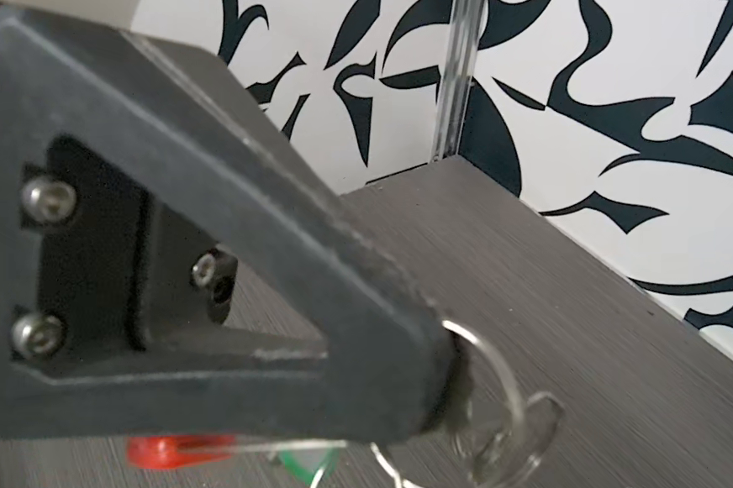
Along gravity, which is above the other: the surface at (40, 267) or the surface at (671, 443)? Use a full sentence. The one that's higher is the surface at (40, 267).
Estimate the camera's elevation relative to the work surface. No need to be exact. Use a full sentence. The camera is 18in above the work surface.
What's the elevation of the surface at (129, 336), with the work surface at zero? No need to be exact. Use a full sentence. The surface at (129, 336) is 15in above the work surface.
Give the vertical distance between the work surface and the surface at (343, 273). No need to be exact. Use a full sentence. Relative to the work surface, the height of the surface at (343, 273) is 16in.
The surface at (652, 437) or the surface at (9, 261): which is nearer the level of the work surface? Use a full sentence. The one that's lower is the surface at (652, 437).
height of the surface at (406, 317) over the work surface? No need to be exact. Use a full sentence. Measured up from the work surface, the surface at (406, 317) is at 16in.
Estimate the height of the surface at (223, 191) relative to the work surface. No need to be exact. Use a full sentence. The surface at (223, 191) is 16in above the work surface.
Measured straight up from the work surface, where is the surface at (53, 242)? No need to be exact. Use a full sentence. The surface at (53, 242) is 16in above the work surface.
